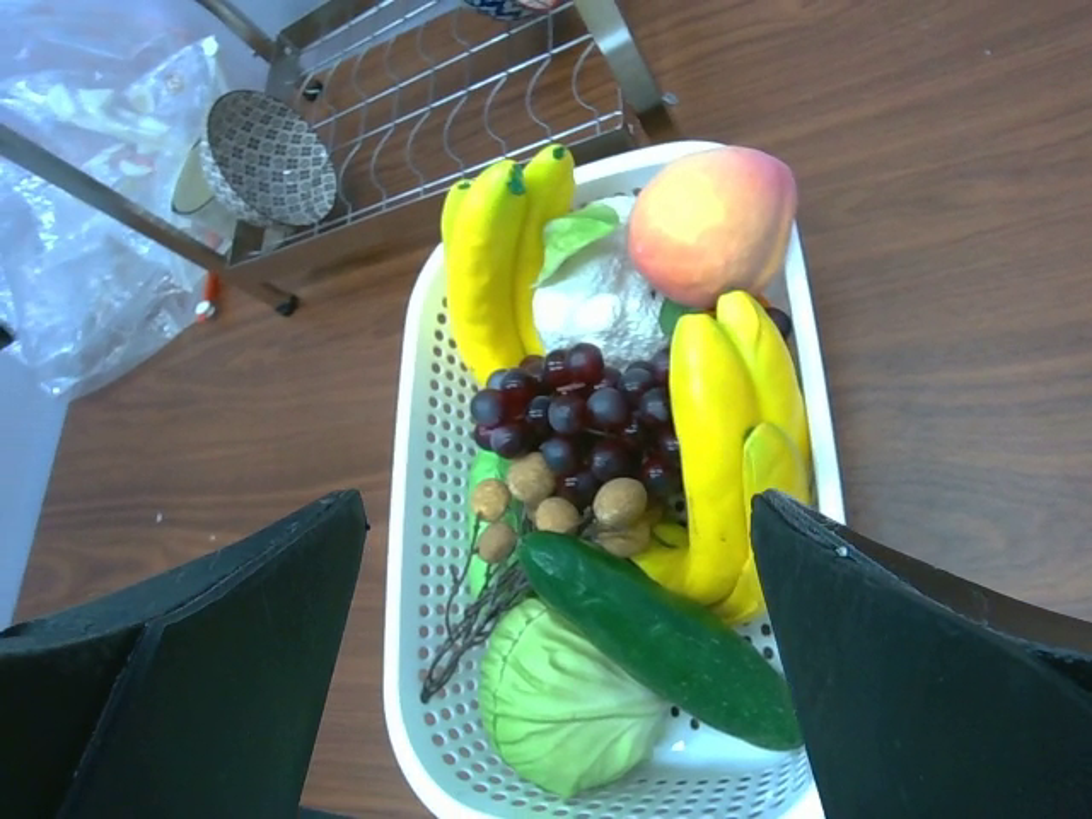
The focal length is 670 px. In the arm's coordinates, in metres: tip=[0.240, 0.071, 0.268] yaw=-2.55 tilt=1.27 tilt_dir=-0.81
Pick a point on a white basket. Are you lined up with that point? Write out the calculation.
White basket: pixel (703, 772)
Going straight down, the gripper lands at: (739, 581)
Gap right in the picture ≈ -0.047 m
Gap up in the picture ≈ -0.086 m
Picture right, in the arm's axes = (cos(yaw), sin(yaw)) = (cos(-2.55), sin(-2.55)) = (-0.830, -0.558)
Picture up, in the arm's axes = (-sin(yaw), cos(yaw)) = (0.558, -0.830)
Move = gap right × picture right + gap up × picture up = -0.047 × (-0.830, -0.558) + (-0.086) × (0.558, -0.830) = (-0.009, 0.098) m
Target = tip + move = (0.240, 0.071) + (-0.009, 0.098) = (0.231, 0.169) m
Distance to move = √((-0.009)² + 0.098²) = 0.098 m
Lined up (within 0.02 m)? 0.098 ≥ 0.02, so no
